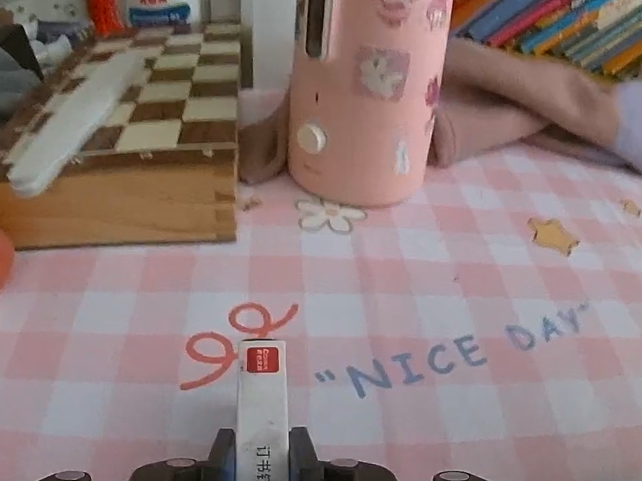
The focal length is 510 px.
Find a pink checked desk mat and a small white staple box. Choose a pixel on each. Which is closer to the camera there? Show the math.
Pink checked desk mat: pixel (436, 255), depth ≈ 25.5 cm
Small white staple box: pixel (261, 412), depth ≈ 13.1 cm
Comparison: 13.1 < 25.5
Answer: small white staple box
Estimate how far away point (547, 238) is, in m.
0.272
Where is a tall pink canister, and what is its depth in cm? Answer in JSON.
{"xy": [368, 66], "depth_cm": 22.2}
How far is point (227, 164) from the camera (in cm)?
22.8
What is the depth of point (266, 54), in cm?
37.3
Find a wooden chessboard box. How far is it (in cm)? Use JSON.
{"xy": [143, 134], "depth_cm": 24.5}
